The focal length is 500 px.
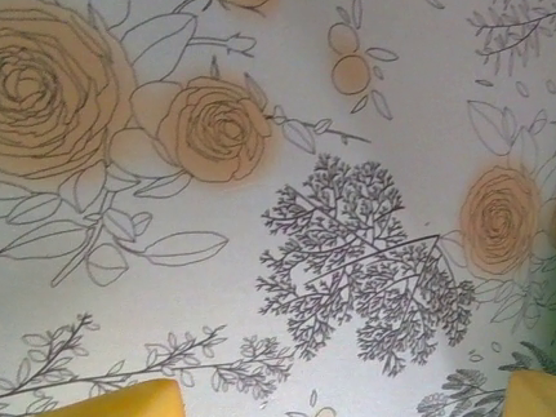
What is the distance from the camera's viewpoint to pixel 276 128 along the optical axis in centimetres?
13.7

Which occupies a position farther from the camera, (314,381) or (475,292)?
(475,292)

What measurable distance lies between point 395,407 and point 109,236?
0.343ft

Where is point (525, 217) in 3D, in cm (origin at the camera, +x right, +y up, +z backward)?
(9.2, -0.3, -17.7)

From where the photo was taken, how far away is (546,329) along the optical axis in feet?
0.61

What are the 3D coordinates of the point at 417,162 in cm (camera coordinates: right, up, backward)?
(4.4, 1.5, -15.6)

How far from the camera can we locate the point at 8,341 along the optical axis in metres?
0.12

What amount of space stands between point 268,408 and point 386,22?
4.62 inches

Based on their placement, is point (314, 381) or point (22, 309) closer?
point (22, 309)

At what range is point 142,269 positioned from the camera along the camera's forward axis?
0.13 metres

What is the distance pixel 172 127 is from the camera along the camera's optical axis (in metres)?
0.13

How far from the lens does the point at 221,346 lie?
0.14 metres

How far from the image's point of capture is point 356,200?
14.8cm

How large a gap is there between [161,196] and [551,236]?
0.15 meters

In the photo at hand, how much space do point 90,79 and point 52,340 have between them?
0.196 feet

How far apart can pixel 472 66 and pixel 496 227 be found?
57 millimetres

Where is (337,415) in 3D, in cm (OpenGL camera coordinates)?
(1.8, -6.3, -15.2)

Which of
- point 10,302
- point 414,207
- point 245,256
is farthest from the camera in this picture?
point 414,207

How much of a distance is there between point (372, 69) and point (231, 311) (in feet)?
0.26

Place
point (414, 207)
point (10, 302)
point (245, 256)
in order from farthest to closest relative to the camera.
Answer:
point (414, 207), point (245, 256), point (10, 302)

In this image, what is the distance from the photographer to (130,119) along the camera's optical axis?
0.402 feet

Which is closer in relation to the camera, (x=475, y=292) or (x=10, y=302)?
(x=10, y=302)

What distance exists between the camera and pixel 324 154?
0.469 ft
